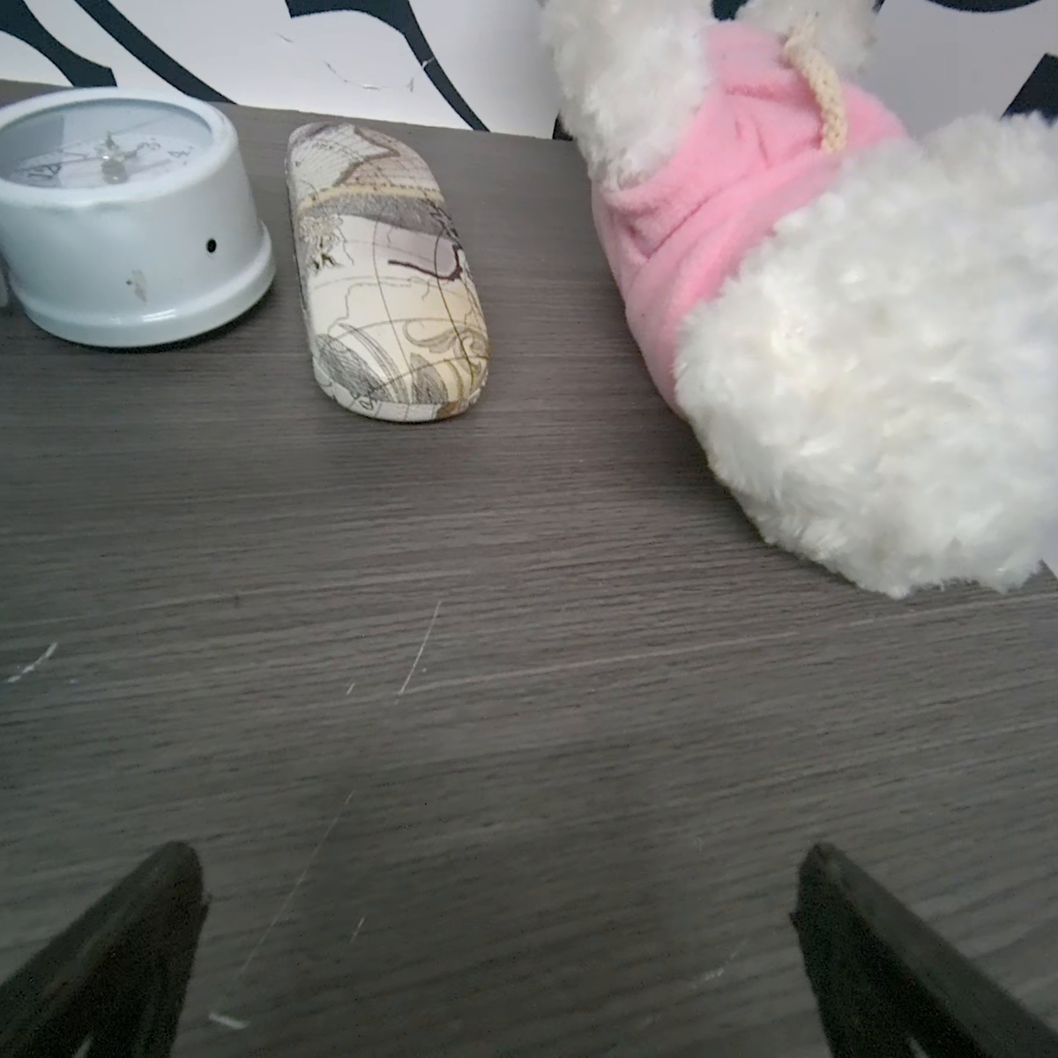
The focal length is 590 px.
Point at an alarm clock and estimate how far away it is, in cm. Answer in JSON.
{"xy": [116, 211], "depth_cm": 17.4}
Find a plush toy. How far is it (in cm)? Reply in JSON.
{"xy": [847, 321], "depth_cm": 14.0}
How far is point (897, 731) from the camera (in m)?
0.170
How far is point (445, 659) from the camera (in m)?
0.159
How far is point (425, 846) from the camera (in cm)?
13.3
